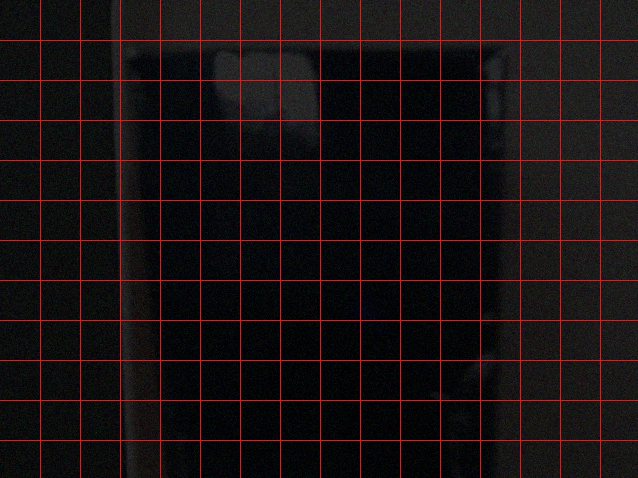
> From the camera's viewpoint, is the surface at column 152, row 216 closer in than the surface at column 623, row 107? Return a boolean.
True
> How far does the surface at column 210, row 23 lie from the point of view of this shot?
About 20.7cm
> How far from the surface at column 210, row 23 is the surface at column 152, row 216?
About 11.3cm
